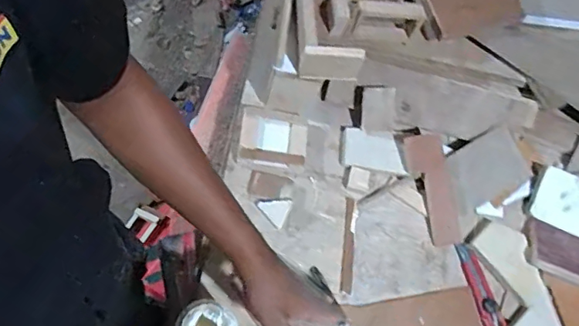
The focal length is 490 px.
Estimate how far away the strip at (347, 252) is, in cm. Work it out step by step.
Edge pixels: (351, 198), (345, 293)
Physical span ≈ 15.3 cm
Span in the image = √((351 − 345)² + (293 − 198)²) = 95 px
Distance from the camera = focal length × physical span / span in the image = 490 × 15.3 / 95 = 78.9 cm
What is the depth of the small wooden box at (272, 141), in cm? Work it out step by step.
Edge pixels: (238, 137), (307, 137)
Physical span ≈ 11.4 cm
Span in the image = 307 − 238 = 69 px
Distance from the camera = focal length × physical span / span in the image = 490 × 11.4 / 69 = 81.0 cm
